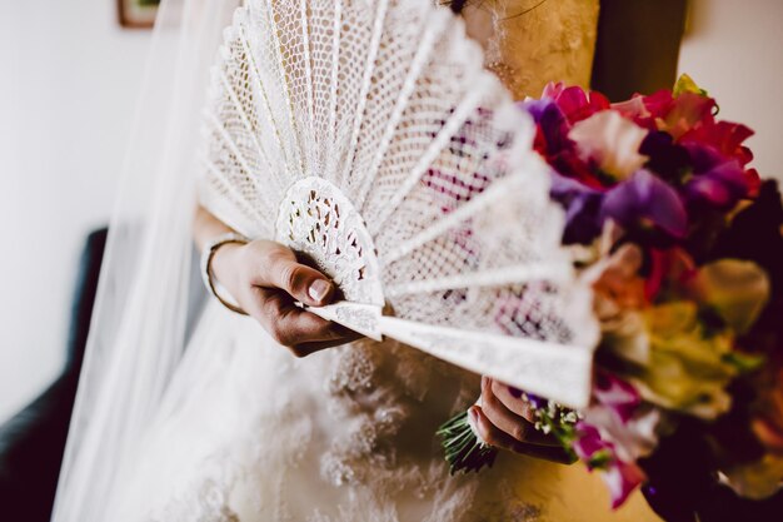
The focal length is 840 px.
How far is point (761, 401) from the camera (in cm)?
35.5
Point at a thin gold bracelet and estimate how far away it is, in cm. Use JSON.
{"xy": [208, 268], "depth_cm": 63.4}
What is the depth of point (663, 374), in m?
0.345
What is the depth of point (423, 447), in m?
0.601
